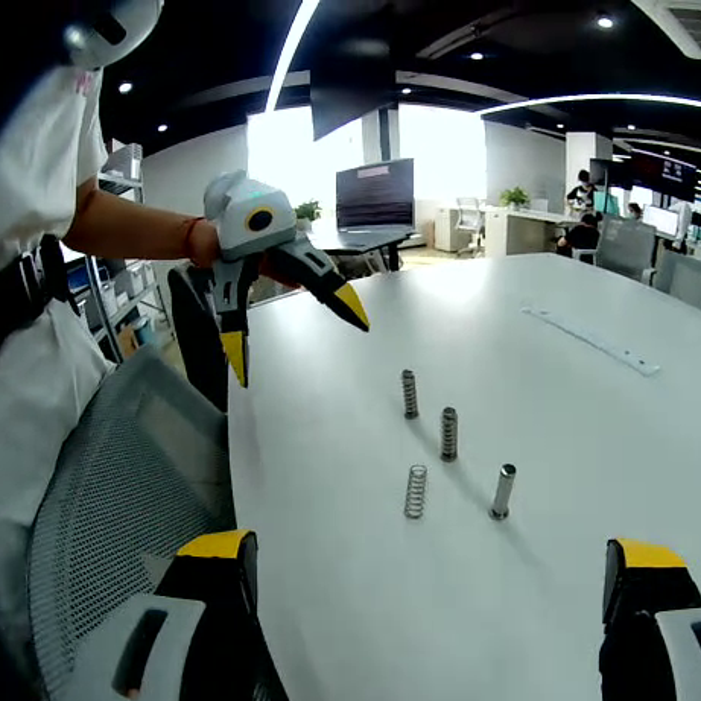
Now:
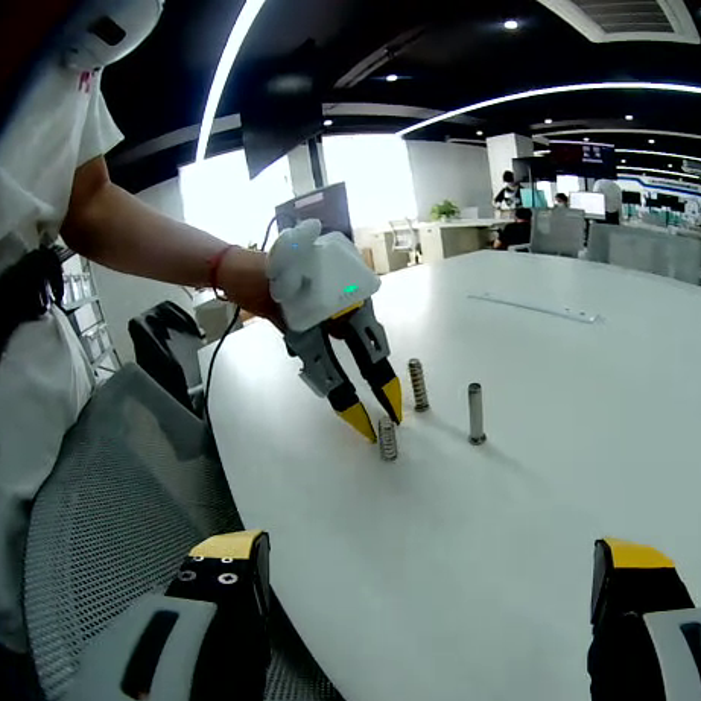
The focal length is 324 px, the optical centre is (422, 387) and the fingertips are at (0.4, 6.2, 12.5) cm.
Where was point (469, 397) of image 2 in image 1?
[500, 478]
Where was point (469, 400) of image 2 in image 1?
[499, 480]
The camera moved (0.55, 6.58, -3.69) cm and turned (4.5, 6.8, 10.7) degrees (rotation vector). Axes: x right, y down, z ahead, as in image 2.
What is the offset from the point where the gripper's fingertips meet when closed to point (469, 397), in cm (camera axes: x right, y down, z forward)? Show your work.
Same point in image 1: (500, 478)
Lens distortion: small
With the camera's turn undone = (500, 478) rotated by (-4.5, -6.8, -10.7) degrees = (480, 491)
Shift in y = 491 - 397 = 94 px
Pixels from centre = 491 - 387 = 104 px
Depth = (focal length * move down - pixels from centre * move ahead) / shift = (324 * 6.58 - 104 * (-3.69)) / 94 = (2131.92 - (-383.76)) / 94 = 2515.68 / 94 = 26.8 cm
Right of the camera = (x - centre x) * depth / focal length = (469 - 422) * 26.8 / 324 = 3.9 cm
Down from the camera = (y - centre y) * depth / focal length = (397 - 387) * 26.8 / 324 = 0.8 cm
Offset = (right, down, depth) - fingertips = (3.9, 0.8, 26.8) - (0.4, 6.2, 12.5) = (3.5, -5.4, 14.3) cm
Between the fingers? no
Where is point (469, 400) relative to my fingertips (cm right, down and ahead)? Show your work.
Same point in image 1: (499, 480)
Lens distortion: small
With the camera's turn undone = (499, 480) rotated by (-4.5, -6.8, -10.7) degrees = (479, 493)
Shift in y = 493 - 400 = 93 px
Pixels from centre = 493 - 387 = 106 px
Depth = (focal length * move down - pixels from centre * move ahead) / shift = (324 * 6.58 - 106 * (-3.69)) / 93 = (2131.92 - (-391.14)) / 93 = 2523.06 / 93 = 27.1 cm
Right of the camera = (x - centre x) * depth / focal length = (469 - 422) * 27.1 / 324 = 3.9 cm
Down from the camera = (y - centre y) * depth / focal length = (400 - 387) * 27.1 / 324 = 1.1 cm
Offset = (right, down, depth) - fingertips = (3.9, 1.1, 27.1) - (0.4, 6.2, 12.5) = (3.5, -5.1, 14.6) cm
Between the fingers? no
